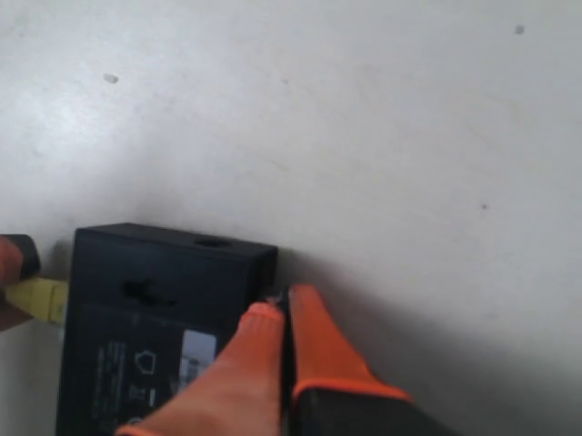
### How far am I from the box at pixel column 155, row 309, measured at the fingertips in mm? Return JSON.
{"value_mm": 34}

